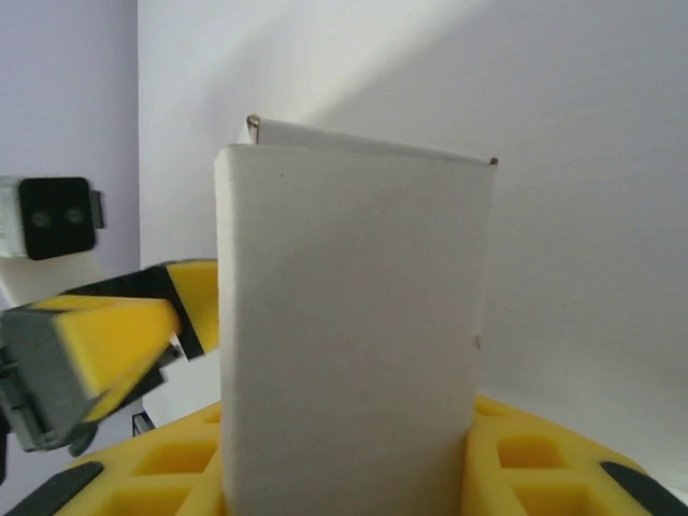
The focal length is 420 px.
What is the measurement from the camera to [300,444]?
61 mm

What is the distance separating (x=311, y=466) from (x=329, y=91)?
191 mm

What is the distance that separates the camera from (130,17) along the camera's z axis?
0.627m

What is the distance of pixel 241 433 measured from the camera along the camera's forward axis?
0.058 metres

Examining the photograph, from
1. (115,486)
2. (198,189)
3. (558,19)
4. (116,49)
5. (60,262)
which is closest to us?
(115,486)

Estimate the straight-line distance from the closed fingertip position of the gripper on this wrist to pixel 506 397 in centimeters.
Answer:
6.7

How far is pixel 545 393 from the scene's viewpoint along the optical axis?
12.6cm

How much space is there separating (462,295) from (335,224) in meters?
0.024

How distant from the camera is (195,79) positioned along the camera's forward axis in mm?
385

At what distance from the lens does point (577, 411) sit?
11.8 centimetres

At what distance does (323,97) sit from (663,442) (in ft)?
0.640

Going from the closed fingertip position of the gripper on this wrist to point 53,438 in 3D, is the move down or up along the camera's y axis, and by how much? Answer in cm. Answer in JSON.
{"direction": "down", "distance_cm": 2.8}

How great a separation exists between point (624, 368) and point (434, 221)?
0.083 metres

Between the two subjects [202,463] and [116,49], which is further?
[116,49]

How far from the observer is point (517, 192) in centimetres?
13.2

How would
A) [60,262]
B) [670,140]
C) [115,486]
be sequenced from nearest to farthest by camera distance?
[115,486] < [670,140] < [60,262]

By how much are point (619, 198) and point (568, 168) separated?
0.017 m

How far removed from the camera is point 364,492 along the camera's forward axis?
0.065 m

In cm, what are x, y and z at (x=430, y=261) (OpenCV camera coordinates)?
(1.3, 0.1, 6.4)

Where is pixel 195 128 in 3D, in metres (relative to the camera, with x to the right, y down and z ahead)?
(-0.141, -0.120, 0.389)

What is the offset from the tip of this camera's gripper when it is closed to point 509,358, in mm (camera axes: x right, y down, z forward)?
(52, -3, 42)

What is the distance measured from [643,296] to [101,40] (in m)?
0.736

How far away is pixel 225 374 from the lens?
5.8 cm

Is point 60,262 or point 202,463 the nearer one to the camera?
point 202,463

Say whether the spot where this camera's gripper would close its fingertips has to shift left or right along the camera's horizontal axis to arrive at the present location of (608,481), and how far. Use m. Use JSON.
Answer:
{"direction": "right", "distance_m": 0.036}

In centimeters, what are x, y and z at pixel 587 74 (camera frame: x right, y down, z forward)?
(6.6, -5.0, 11.4)

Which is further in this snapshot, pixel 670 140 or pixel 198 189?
pixel 198 189
